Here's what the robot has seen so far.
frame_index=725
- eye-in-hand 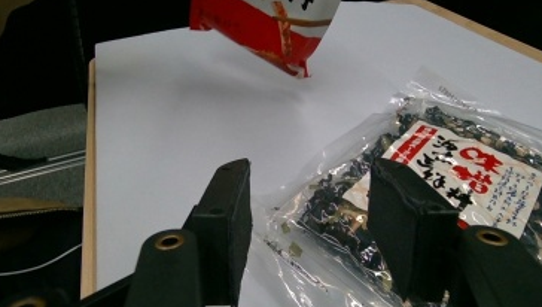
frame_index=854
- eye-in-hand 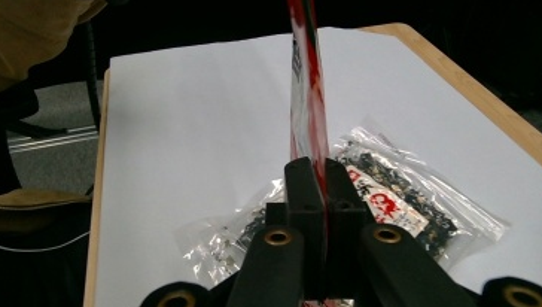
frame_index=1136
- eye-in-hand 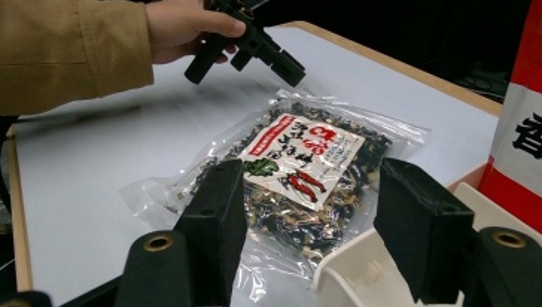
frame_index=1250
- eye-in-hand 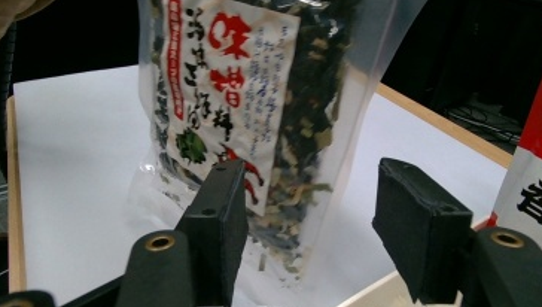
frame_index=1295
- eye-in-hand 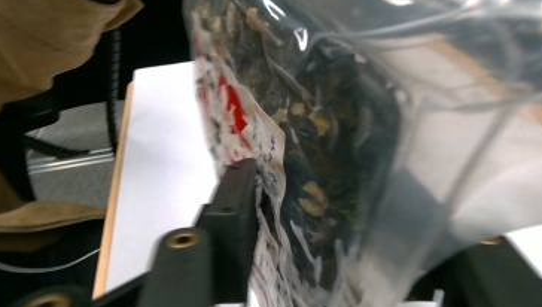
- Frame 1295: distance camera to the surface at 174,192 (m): 0.336
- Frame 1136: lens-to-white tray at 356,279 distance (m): 0.220
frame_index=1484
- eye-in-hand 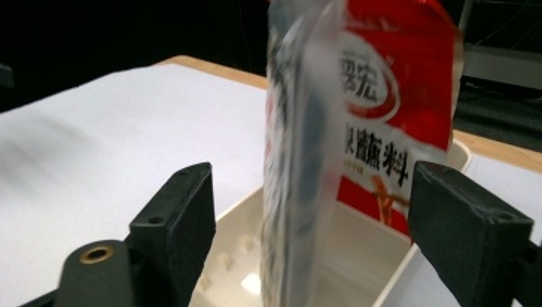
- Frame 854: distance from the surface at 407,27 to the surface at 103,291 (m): 0.687
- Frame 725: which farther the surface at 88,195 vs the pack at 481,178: surface at 88,195
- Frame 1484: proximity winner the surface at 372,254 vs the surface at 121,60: surface at 372,254
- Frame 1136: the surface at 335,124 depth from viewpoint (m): 0.363
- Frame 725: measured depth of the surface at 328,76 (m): 0.378
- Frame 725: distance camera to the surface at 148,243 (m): 0.068
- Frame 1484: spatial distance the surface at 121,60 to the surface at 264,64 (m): 0.752
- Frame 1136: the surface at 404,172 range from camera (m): 0.090
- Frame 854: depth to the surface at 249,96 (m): 0.478
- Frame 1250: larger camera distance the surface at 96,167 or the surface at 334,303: surface at 96,167
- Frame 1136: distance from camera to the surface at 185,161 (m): 0.350
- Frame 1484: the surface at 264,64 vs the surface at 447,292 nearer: surface at 447,292
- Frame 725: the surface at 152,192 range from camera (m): 0.260
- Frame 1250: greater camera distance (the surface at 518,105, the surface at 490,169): surface at 518,105
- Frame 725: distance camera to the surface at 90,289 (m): 0.214
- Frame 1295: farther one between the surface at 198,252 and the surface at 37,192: surface at 37,192
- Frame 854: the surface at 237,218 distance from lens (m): 0.327
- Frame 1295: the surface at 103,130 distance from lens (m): 1.522
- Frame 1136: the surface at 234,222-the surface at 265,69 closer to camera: surface at 234,222
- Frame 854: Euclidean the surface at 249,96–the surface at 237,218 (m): 0.212
